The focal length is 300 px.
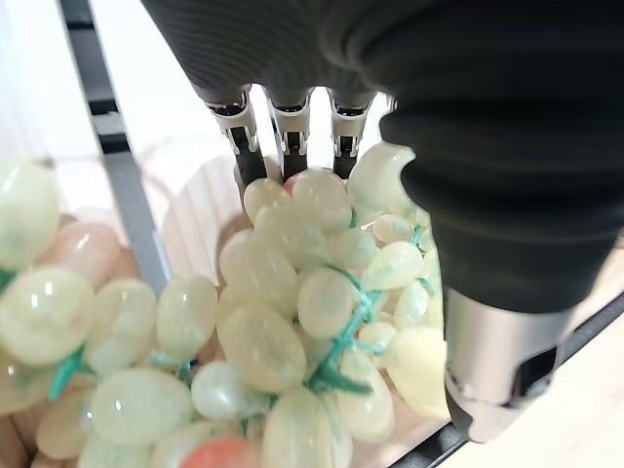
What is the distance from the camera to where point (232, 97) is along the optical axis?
0.102 m

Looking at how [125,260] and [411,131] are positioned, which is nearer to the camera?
[411,131]

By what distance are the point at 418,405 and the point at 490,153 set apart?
0.292 ft

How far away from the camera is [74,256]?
0.098 m

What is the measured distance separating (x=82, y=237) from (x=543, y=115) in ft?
0.415

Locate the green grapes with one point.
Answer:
(292, 323)

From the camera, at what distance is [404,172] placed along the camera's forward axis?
0.064 metres

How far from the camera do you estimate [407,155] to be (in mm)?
107

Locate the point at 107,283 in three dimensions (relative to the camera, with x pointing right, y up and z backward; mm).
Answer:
(-68, -10, -99)

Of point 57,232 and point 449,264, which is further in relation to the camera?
point 57,232

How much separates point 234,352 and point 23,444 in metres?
0.061

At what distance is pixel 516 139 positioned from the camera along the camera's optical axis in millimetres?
44

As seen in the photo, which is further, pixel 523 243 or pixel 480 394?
pixel 480 394

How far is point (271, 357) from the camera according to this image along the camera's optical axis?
88 mm

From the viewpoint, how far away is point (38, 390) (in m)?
0.085

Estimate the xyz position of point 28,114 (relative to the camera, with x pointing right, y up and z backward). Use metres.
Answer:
(-0.099, 0.048, -0.104)

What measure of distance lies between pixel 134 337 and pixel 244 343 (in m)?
0.034

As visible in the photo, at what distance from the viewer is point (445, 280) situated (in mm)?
69
